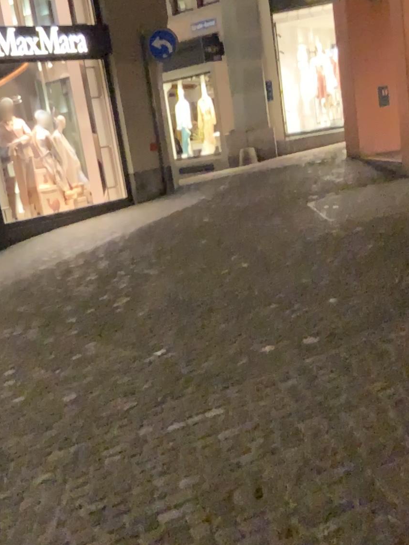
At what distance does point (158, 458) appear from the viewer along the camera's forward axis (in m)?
3.45

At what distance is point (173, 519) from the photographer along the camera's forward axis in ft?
9.34

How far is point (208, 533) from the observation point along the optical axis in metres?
2.68

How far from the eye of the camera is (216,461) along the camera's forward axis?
327 cm

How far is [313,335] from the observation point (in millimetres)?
4547

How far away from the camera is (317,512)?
2653 mm

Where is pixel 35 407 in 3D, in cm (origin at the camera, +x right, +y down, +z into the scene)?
(-102, 82, 461)

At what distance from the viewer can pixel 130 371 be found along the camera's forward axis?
4.82 m

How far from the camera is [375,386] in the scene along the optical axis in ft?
11.9

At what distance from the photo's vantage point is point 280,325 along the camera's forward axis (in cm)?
490
